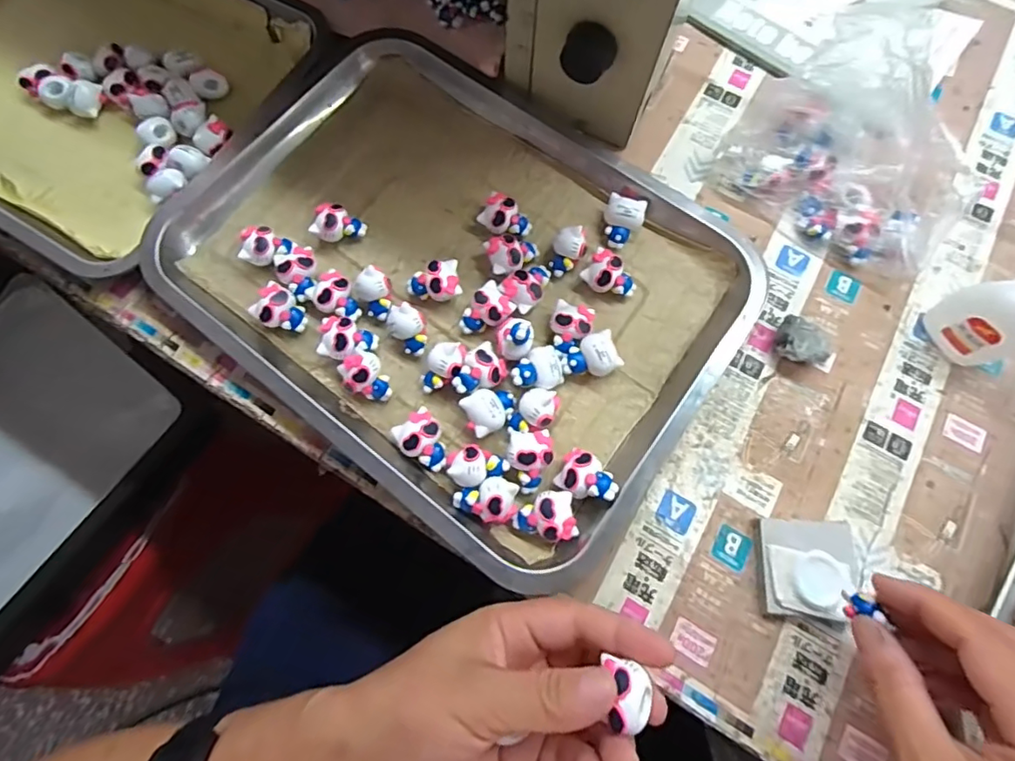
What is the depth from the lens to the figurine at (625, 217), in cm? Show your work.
Opposite edges: (617, 192), (617, 249)
Physical size parallel to the image plane ≈ 3.9 cm
Apparent size = 249 - 192 = 57 px
Focal length ≈ 540 px
Distance = focal length · physical size / apparent size = 540 · 3.9 / 57 = 36.9 cm
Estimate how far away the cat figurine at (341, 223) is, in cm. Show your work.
Opposite edges: (308, 227), (366, 227)
Physical size parallel to the image plane ≈ 4.0 cm
Apparent size = 366 - 308 = 58 px
Distance = focal length · physical size / apparent size = 540 · 4.0 / 58 = 37.2 cm
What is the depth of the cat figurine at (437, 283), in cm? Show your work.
Opposite edges: (407, 289), (462, 289)
Physical size parallel to the image plane ≈ 3.6 cm
Apparent size = 462 - 407 = 55 px
Distance = focal length · physical size / apparent size = 540 · 3.6 / 55 = 35.3 cm
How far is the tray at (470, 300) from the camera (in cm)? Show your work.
Opposite edges: (175, 200), (625, 533)
Physical size parallel to the image plane ≈ 36.7 cm
Apparent size = √((625 - 175)² + (533 - 200)²) = 560 px
Distance = focal length · physical size / apparent size = 540 · 36.7 / 560 = 35.4 cm
